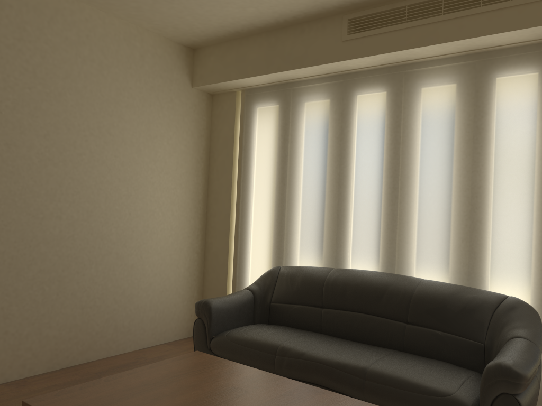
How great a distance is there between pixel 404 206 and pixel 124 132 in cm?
252

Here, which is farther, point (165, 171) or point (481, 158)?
point (165, 171)

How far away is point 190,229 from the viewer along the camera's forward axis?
193 inches

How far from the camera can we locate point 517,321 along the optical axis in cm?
290

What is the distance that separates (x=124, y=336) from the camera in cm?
428

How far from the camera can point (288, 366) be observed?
3068mm

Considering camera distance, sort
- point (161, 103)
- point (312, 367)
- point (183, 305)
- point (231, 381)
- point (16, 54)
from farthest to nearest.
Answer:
point (183, 305), point (161, 103), point (16, 54), point (312, 367), point (231, 381)

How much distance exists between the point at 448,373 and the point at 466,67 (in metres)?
2.19

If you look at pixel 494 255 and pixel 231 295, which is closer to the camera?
pixel 494 255

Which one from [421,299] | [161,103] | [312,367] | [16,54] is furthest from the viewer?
[161,103]

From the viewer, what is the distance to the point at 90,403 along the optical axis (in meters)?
2.03

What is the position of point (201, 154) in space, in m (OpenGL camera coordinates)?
(-0.74, 0.52, -5.00)

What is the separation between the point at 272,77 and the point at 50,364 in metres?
3.09

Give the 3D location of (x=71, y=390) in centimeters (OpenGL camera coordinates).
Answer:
(-92, -86, -216)

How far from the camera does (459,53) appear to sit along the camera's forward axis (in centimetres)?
350

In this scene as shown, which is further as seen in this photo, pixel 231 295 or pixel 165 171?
pixel 165 171

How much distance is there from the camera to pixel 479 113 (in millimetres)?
3425

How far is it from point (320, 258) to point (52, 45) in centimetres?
281

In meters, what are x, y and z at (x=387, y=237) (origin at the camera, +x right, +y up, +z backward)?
(0.95, -0.28, -3.81)

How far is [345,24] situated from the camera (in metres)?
3.80

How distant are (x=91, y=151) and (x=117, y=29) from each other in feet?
3.69

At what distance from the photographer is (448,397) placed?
8.17ft

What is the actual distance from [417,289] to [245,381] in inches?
58.9
